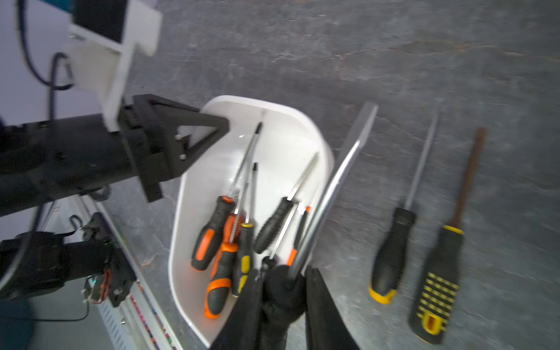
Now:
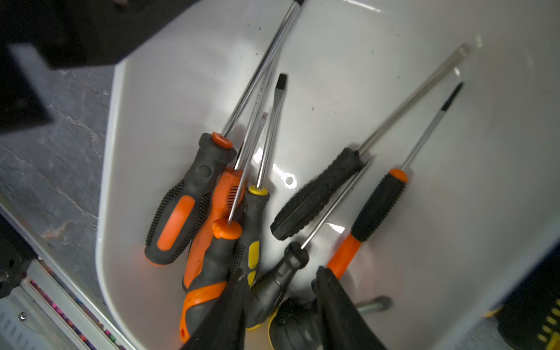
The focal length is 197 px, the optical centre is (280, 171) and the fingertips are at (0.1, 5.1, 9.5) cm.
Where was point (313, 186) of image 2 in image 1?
[269, 219]
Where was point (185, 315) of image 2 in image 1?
[207, 297]
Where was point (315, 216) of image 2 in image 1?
[274, 238]
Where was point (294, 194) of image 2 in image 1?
[263, 225]
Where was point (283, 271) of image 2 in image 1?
[260, 273]
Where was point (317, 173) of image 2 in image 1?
[272, 212]
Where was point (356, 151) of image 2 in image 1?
[286, 198]
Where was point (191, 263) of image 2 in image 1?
[213, 268]
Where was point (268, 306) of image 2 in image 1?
[253, 297]
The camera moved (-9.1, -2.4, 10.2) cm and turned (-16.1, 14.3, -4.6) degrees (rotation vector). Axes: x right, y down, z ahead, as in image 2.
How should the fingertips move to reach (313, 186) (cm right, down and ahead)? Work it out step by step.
Same point in image 1: (269, 219)
Lens distortion: small
Corrected for the turn = (269, 219) rotated by (16.1, -14.3, 4.6) degrees = (217, 160)
Disparity in x = 217 - 313 = -96 px
Pixels from centre = 217 - 280 = -63 px
Depth = (focal length × move right - pixels from centre × move ahead) / disparity = (197 × (-9.1) - (-63) × 10.2) / (-96) = (-1792.7 - (-642.6)) / (-96) = -1150.1 / (-96) = 12.0 cm
Right of the camera = (x - centre x) × depth / focal length = (313 - 280) × 12.0 / 197 = 2.0 cm
Down from the camera = (y - centre y) × depth / focal length = (186 - 171) × 12.0 / 197 = 0.9 cm
Offset = (right, down, depth) - fingertips = (2.0, 0.9, 12.0) - (0.1, 5.1, 9.5) = (1.9, -4.2, 2.5) cm
Would closing now pinch that exact spot? no
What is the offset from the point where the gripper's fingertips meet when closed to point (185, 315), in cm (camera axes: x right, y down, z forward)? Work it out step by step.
Same point in image 1: (207, 297)
Lens distortion: small
Corrected for the turn = (207, 297) rotated by (16.1, -14.3, 4.6) degrees = (150, 232)
Disparity in y = 232 - 315 = -83 px
Pixels from centre = 232 - 171 = 61 px
Depth = (focal length × move down - pixels from centre × move ahead) / disparity = (197 × (-2.4) - 61 × 10.2) / (-83) = (-472.8 - 622.2) / (-83) = -1095 / (-83) = 13.2 cm
Right of the camera ≈ -6.5 cm
Down from the camera ≈ 9.0 cm
Offset = (right, down, depth) - fingertips = (-6.5, 9.0, 13.2) - (0.1, 5.1, 9.5) = (-6.6, 3.9, 3.7) cm
Would closing now pinch that exact spot? no
